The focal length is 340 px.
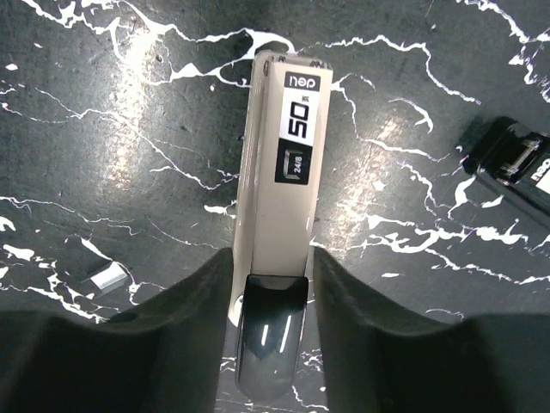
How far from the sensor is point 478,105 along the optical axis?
163mm

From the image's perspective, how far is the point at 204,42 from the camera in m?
0.14

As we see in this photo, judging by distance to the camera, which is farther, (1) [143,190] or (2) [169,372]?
(1) [143,190]

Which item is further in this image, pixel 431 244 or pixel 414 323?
pixel 431 244

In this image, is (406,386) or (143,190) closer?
(406,386)

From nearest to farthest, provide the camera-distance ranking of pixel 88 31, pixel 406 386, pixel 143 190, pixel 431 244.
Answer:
1. pixel 406 386
2. pixel 88 31
3. pixel 143 190
4. pixel 431 244

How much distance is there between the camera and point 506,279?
211mm

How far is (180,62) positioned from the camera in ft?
0.48

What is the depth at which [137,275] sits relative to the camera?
0.619 ft

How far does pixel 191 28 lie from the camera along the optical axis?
141mm

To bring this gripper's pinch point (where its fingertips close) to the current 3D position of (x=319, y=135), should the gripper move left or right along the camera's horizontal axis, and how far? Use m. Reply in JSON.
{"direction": "right", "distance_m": 0.018}

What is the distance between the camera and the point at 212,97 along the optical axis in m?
0.15

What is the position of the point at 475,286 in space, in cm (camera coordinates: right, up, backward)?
(12.7, -4.9, -21.2)

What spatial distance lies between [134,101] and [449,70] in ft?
0.48

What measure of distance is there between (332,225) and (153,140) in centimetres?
10.1

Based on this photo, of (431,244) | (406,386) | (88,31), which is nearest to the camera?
(406,386)

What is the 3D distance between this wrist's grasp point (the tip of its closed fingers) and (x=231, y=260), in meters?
0.02

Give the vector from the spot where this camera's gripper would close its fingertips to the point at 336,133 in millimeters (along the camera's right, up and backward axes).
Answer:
(31, 57, -15)

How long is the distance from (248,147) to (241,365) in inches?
3.61

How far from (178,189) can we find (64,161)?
0.06 meters

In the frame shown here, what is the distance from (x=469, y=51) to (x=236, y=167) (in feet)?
0.40

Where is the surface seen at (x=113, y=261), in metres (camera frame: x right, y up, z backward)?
(-0.089, -0.028, -0.184)

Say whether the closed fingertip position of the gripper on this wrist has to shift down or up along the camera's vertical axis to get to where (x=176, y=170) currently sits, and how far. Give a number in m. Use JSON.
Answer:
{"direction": "up", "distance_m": 0.039}

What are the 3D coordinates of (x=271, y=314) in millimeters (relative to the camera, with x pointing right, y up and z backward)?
(-1, -42, -134)

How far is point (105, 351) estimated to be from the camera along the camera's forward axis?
46mm

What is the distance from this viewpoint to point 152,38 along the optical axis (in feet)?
0.46

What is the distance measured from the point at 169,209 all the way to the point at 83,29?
0.282 feet
